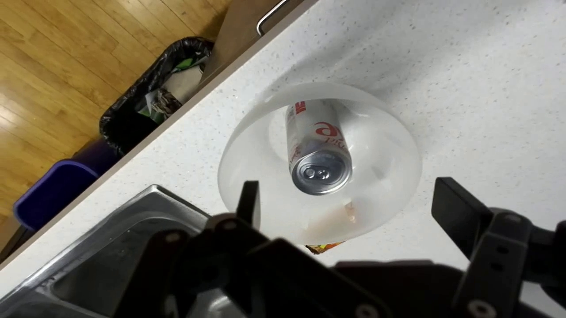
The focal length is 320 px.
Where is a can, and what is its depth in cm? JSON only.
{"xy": [319, 137], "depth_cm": 28.0}
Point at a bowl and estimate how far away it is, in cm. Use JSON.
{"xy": [391, 155], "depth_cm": 35.6}
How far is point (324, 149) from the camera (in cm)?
27.0
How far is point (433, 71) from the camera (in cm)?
34.2
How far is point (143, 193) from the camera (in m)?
0.438
